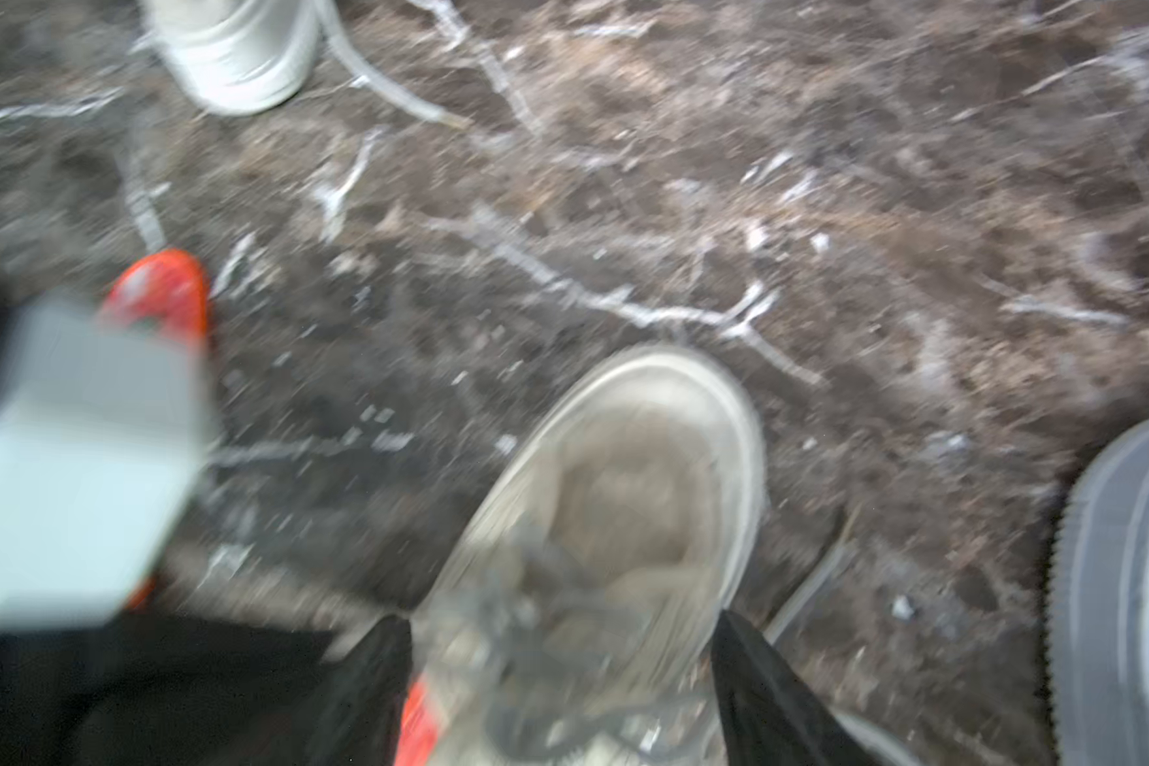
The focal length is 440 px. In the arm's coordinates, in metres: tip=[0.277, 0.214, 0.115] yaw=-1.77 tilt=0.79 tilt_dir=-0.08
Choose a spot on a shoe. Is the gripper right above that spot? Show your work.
Shoe: at (234, 32)
Spot straight below the gripper: (587, 588)
Offset right in the picture ~ -0.190 m
Offset up in the picture ~ 0.270 m
Picture right, in the arm's axes = (cos(yaw), sin(yaw)) = (cos(-1.77), sin(-1.77)) = (-0.198, -0.980)
Picture up, in the arm's axes = (-sin(yaw), cos(yaw)) = (0.980, -0.198)
Move = offset right * picture right + offset up * picture up = -0.190 * (-0.198, -0.980) + 0.270 * (0.980, -0.198) = (0.302, 0.133) m
Goal = tip + move = (0.277, 0.214) + (0.302, 0.133) = (0.579, 0.347) m
Distance to move = sqrt(0.302**2 + 0.133**2) = 0.330 m
Lined up (within 0.02 m)? 0.330 >= 0.02, so no
